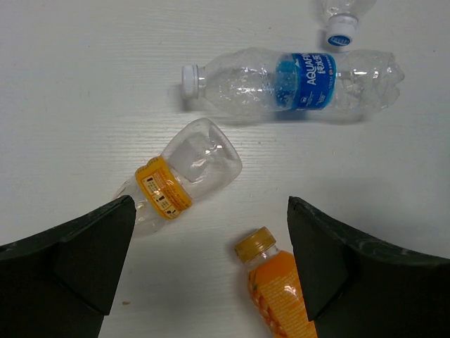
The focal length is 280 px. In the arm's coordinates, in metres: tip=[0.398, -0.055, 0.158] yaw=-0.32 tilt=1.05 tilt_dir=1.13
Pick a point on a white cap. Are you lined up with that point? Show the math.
White cap: pixel (342, 24)
Where the gripper would land if lowered straight down: (191, 206)
Error right in the picture ≈ 0.163 m
Error up in the picture ≈ 0.201 m
Picture right, in the arm's axes = (cos(yaw), sin(yaw)) = (cos(-0.32), sin(-0.32)) = (0.949, -0.315)
Picture up, in the arm's axes = (-sin(yaw), cos(yaw)) = (0.315, 0.949)
Move = error right * picture right + error up * picture up = 0.163 * (0.949, -0.315) + 0.201 * (0.315, 0.949) = (0.218, 0.139) m
Goal = tip + move = (0.398, -0.055) + (0.218, 0.139) = (0.616, 0.084) m
Distance to move = sqrt(0.218^2 + 0.139^2) = 0.259 m
Lined up (within 0.02 m)? 0.259 >= 0.02, so no
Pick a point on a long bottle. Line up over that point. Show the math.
Long bottle: pixel (250, 82)
Where the gripper would land if lowered straight down: (191, 206)
Error right in the picture ≈ 0.052 m
Error up in the picture ≈ 0.116 m
Picture right, in the arm's axes = (cos(yaw), sin(yaw)) = (cos(-0.32), sin(-0.32)) = (0.949, -0.315)
Picture up, in the arm's axes = (-sin(yaw), cos(yaw)) = (0.315, 0.949)
Move = error right * picture right + error up * picture up = 0.052 * (0.949, -0.315) + 0.116 * (0.315, 0.949) = (0.086, 0.094) m
Goal = tip + move = (0.398, -0.055) + (0.086, 0.094) = (0.484, 0.039) m
Distance to move = sqrt(0.086^2 + 0.094^2) = 0.127 m
Already lined up (within 0.02 m)? 0.127 >= 0.02, so no
